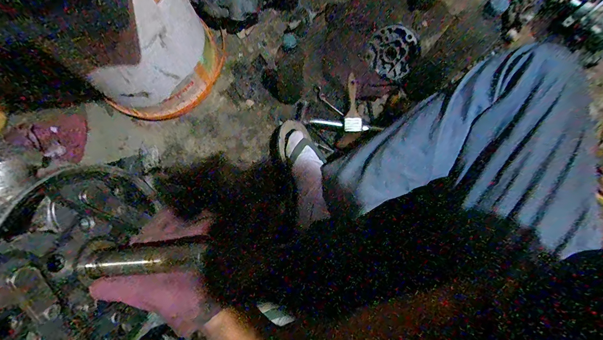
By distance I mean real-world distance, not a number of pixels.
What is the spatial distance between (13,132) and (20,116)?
4.2cm

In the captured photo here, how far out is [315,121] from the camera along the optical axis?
2.428ft

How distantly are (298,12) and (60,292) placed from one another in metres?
0.704

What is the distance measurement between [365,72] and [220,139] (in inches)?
15.98

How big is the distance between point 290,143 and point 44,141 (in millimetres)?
596

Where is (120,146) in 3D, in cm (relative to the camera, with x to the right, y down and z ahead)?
(-45.3, -5.8, 73.2)

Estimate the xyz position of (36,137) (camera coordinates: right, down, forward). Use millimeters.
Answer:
(-633, -77, 699)

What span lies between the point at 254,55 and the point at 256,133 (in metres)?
0.208

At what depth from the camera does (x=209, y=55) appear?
72.7 cm

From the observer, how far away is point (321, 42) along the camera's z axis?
2.398 ft

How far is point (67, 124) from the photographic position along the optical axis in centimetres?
73.6

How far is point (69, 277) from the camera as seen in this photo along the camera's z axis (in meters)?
0.189

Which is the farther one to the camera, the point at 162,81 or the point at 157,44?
the point at 162,81

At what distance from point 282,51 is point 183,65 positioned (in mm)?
250

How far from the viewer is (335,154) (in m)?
0.754

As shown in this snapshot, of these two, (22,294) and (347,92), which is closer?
(22,294)

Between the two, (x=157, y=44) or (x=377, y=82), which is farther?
(x=377, y=82)

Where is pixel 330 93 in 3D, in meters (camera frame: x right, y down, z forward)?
(0.075, -0.194, 0.746)

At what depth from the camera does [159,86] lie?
61.5 cm

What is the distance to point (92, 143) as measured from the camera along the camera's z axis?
2.428ft

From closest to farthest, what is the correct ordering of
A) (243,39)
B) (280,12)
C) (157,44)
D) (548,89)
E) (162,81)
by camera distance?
(548,89) < (157,44) < (162,81) < (280,12) < (243,39)

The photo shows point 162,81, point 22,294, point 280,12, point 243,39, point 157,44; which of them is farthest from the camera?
point 243,39

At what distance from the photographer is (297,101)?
0.740 metres
